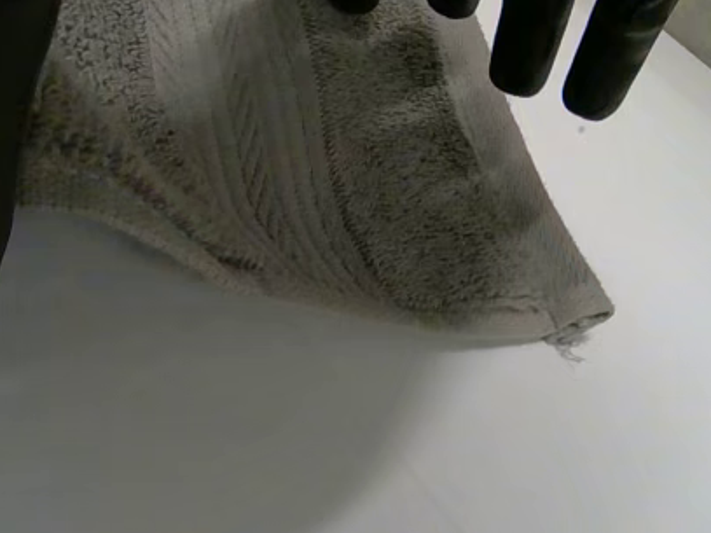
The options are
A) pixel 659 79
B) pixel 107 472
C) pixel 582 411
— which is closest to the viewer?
pixel 107 472

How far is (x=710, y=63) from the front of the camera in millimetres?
564

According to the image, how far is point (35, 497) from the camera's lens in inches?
3.69

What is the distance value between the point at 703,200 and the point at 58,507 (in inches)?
12.58

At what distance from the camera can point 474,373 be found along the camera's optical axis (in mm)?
146

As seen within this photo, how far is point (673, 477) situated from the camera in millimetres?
164

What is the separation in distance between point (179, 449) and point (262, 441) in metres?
0.014

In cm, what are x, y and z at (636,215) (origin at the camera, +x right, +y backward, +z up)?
(10.8, -27.1, 2.0)

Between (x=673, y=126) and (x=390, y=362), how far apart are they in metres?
0.336

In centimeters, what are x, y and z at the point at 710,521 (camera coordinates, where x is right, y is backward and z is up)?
(8.0, -16.0, -5.8)

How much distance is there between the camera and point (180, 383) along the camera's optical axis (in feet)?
0.372

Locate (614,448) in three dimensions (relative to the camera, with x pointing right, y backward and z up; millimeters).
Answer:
(58, -158, -41)

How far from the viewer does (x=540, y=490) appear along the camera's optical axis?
0.454 ft

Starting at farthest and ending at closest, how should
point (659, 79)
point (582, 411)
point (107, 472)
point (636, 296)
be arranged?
point (659, 79), point (636, 296), point (582, 411), point (107, 472)

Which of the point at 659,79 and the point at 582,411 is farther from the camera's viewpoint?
the point at 659,79

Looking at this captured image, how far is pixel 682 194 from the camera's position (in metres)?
0.320

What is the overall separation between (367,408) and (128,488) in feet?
0.150

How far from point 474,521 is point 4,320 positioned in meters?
0.088

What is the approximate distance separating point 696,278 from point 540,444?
0.456 feet

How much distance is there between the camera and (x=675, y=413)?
0.596 feet

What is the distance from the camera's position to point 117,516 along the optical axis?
9.7 cm

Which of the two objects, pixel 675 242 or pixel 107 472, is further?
pixel 675 242

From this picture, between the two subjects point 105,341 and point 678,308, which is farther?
point 678,308
